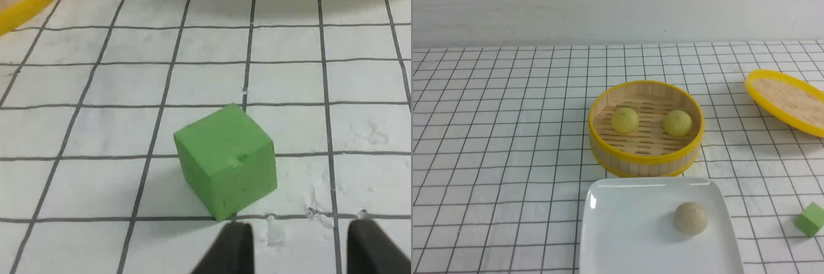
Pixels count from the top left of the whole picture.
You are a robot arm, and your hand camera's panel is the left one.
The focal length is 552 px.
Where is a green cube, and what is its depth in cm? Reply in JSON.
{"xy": [226, 160], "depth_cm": 24.4}
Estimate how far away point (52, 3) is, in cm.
41.3
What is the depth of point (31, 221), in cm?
26.9
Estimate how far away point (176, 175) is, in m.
0.286
